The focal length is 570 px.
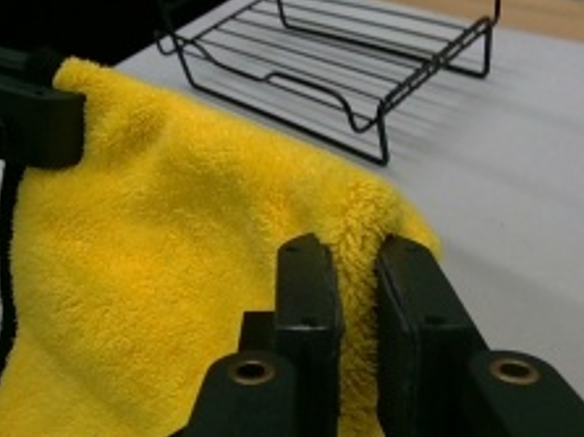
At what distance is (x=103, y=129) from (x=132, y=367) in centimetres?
6.8

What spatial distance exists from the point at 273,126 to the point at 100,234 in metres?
0.240

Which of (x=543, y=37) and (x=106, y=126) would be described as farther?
(x=543, y=37)

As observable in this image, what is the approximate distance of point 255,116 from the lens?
0.405 m

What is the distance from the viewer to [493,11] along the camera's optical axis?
47.9cm

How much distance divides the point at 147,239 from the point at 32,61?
62 millimetres

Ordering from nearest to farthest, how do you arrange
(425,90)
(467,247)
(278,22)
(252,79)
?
(467,247) → (425,90) → (252,79) → (278,22)

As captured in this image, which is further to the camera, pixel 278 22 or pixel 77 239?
pixel 278 22

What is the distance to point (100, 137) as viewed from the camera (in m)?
0.167

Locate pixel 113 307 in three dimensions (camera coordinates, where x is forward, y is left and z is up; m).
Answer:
(0.158, 0.049, -0.025)

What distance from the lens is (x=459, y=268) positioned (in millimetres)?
269

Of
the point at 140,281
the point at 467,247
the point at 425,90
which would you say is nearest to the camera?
the point at 140,281

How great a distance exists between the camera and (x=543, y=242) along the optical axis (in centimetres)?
27.0

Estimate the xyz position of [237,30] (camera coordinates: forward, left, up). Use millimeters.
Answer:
(519, 49, 169)

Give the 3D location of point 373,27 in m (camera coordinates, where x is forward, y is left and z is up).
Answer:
(0.466, -0.066, 0.154)

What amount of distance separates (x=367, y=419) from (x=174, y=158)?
93 millimetres

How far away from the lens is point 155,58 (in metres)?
0.510

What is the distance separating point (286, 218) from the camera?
0.106 metres

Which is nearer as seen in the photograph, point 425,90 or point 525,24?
point 425,90

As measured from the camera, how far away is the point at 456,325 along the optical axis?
0.216ft

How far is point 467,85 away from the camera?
1.244ft

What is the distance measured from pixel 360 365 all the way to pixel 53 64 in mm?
131

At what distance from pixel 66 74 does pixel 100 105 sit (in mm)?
13
